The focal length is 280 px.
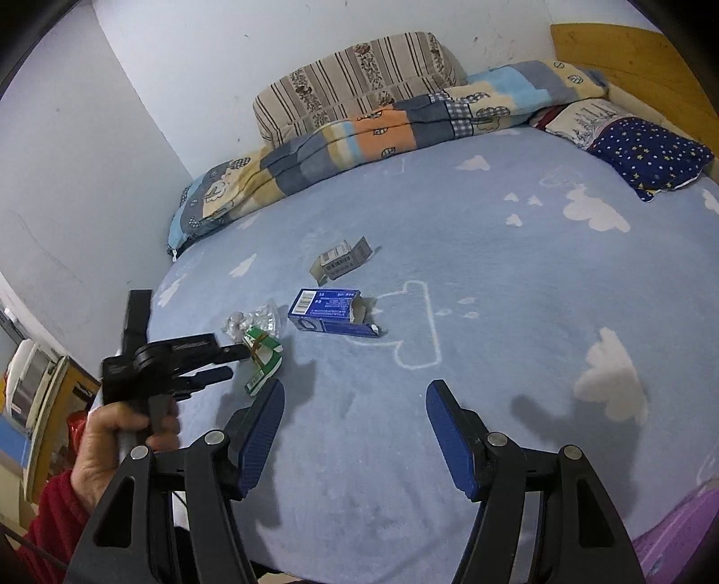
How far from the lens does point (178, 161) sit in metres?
1.07

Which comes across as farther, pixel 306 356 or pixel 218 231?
pixel 218 231

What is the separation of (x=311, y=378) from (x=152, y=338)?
1.889ft

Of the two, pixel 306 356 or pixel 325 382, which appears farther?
pixel 306 356

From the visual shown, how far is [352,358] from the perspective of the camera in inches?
12.22

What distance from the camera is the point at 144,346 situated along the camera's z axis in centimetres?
19.0

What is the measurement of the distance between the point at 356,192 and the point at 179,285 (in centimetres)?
61.1

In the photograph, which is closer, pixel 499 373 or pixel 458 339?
pixel 499 373

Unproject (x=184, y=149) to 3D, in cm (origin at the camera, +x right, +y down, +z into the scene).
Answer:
(-88.0, -82.7, 104.5)

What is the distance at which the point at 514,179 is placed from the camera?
0.43m

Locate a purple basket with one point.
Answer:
(679, 539)

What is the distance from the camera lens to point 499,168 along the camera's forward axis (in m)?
0.47

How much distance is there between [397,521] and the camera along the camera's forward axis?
0.18 m

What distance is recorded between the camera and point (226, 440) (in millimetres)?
72

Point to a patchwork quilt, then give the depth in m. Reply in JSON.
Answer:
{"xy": [360, 139], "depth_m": 0.708}

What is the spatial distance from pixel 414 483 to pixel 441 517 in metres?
0.04

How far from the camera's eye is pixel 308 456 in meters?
0.25

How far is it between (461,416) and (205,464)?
0.08 meters

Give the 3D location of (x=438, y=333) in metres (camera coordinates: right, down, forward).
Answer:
(0.090, 0.025, 0.285)
